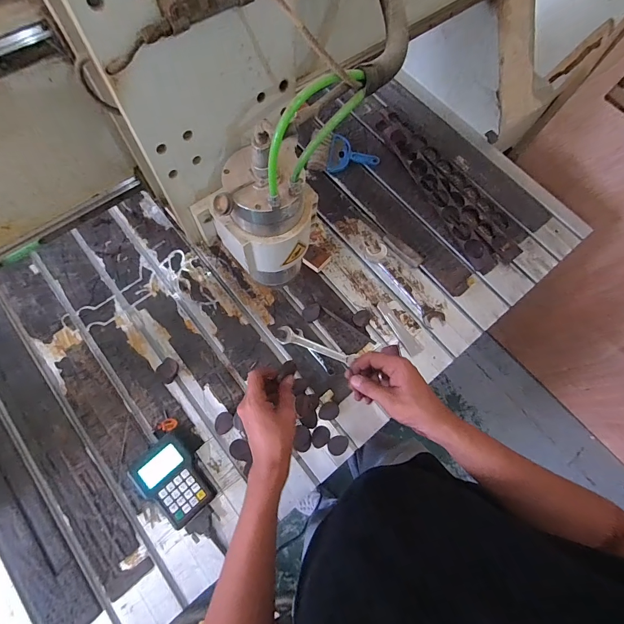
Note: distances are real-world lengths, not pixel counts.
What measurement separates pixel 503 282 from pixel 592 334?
73.9cm

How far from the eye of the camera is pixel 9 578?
24.00 inches

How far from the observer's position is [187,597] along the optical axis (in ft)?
2.003

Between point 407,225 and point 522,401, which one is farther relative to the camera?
point 522,401

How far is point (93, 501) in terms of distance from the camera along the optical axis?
25.57 inches

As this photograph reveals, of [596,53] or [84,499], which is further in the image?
[596,53]

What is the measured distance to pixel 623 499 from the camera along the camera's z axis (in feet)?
4.679

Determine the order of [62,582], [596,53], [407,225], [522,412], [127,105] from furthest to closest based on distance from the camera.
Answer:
1. [522,412]
2. [596,53]
3. [407,225]
4. [62,582]
5. [127,105]

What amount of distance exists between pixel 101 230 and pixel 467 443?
0.889 metres

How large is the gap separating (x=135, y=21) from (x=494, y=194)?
3.034 ft

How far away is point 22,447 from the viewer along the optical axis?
674 mm

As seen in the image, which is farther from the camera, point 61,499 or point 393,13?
point 61,499

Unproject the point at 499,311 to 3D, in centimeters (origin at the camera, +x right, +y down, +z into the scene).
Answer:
(44.7, -0.1, 82.7)

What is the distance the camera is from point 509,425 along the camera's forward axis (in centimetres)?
148.2

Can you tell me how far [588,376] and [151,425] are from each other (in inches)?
61.93

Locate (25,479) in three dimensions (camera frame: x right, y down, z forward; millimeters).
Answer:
(-543, 318, 656)

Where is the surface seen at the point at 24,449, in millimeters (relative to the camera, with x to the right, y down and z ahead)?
(-558, 268, 673)

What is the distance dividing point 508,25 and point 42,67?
1036 mm

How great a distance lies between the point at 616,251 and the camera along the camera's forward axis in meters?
1.129

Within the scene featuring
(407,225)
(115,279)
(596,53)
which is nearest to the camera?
(115,279)

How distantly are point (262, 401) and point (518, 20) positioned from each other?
3.571 feet

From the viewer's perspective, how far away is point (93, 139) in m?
0.429

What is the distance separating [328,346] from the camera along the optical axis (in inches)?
30.78
